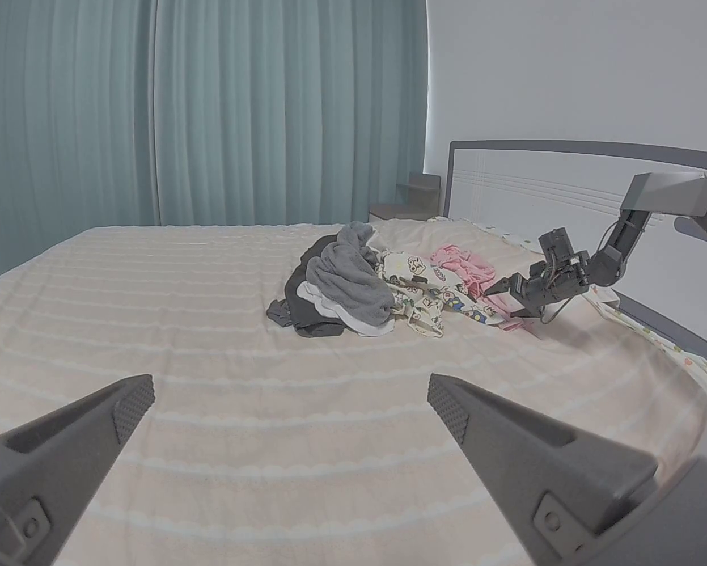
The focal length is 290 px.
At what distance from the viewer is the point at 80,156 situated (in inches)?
43.35

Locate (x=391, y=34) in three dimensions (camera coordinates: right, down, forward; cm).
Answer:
(31.4, -150.7, 144.7)

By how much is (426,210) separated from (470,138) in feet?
1.67

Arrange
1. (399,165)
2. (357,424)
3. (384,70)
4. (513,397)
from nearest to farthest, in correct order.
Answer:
(357,424), (513,397), (384,70), (399,165)

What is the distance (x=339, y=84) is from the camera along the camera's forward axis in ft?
4.81

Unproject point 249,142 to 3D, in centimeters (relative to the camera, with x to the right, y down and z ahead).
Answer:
(-55.5, -76.9, 142.3)

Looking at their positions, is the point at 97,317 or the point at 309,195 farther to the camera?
the point at 309,195

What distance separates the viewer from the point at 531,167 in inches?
41.14

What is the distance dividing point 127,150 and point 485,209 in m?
1.90

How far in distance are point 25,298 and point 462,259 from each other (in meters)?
1.23

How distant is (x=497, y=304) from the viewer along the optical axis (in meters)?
0.71

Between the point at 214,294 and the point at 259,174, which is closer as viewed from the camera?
the point at 214,294

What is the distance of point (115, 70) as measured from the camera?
98.3cm

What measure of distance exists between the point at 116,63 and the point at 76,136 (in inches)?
19.36

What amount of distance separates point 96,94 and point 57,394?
1.69m

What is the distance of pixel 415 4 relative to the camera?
1.38 m

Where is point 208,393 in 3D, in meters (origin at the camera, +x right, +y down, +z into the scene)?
(-0.214, 0.177, 0.409)

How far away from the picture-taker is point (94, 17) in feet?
2.59

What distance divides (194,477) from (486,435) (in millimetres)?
348

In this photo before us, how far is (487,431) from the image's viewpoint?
80mm

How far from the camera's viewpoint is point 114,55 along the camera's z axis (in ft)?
3.10

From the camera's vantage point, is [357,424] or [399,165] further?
[399,165]

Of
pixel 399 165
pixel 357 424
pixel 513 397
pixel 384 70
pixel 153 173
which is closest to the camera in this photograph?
pixel 357 424
